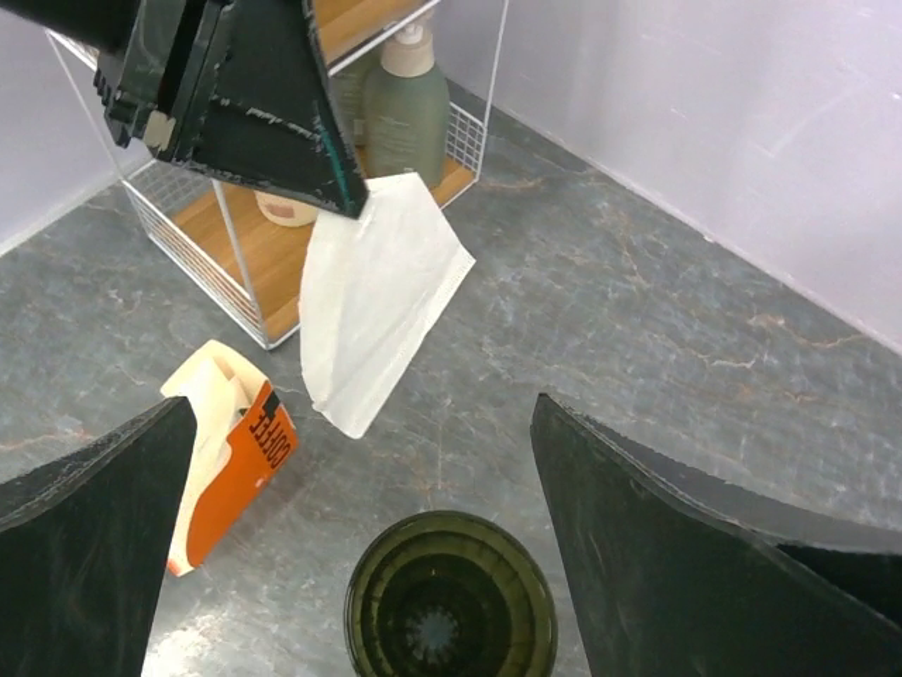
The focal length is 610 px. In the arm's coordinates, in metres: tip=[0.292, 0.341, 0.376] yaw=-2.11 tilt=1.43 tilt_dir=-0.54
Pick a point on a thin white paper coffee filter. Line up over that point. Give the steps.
Thin white paper coffee filter: at (391, 261)
Where the gripper would land: (365, 567)
Offset right in the image ≈ 0.012 m
Offset up in the image ≈ 0.101 m
Image right, in the arm's axes = (cos(yaw), sin(yaw)) = (cos(-2.11), sin(-2.11)) = (-0.513, -0.858)
Image up, in the arm's axes = (-sin(yaw), cos(yaw)) = (0.858, -0.513)
Move = offset right × image right + offset up × image up = 0.012 × (-0.513, -0.858) + 0.101 × (0.858, -0.513) = (0.081, -0.062) m
New position = tip + move = (0.292, 0.341) + (0.081, -0.062) = (0.373, 0.279) m
Length of the move = √(0.081² + (-0.062)²) = 0.102 m
Already lined up (within 0.02 m)? 0.102 ≥ 0.02, so no
